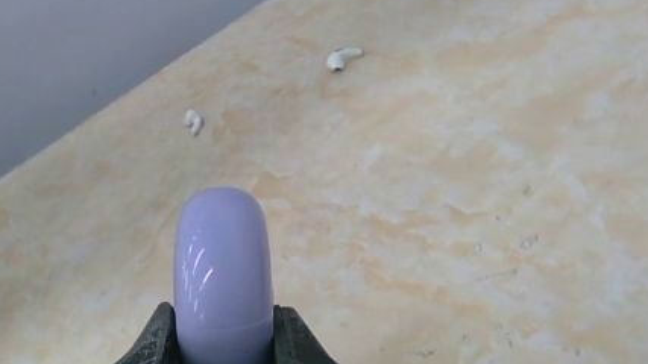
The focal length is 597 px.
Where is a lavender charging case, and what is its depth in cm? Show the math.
Position in the image: (223, 266)
Edges: (173, 297), (271, 297)
Apparent span = 271 - 173 = 98 px
Actual span ≈ 2.0 cm
Depth = focal length × actual span / apparent span = 597 × 2.0 / 98 = 12.2 cm
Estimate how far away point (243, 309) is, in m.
0.115
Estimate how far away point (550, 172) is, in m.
0.327
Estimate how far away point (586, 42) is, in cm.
39.2
